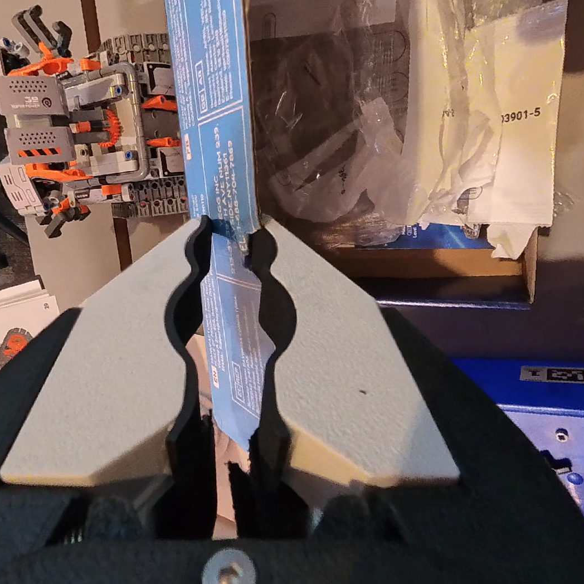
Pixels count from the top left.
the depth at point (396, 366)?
~3.3 in

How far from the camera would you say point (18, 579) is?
~1.9 in

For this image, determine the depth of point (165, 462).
~2.7 in

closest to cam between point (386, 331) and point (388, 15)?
point (386, 331)

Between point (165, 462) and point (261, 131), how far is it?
~12.6 in

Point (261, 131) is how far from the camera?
~13.7 in

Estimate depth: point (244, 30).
~4.2 in

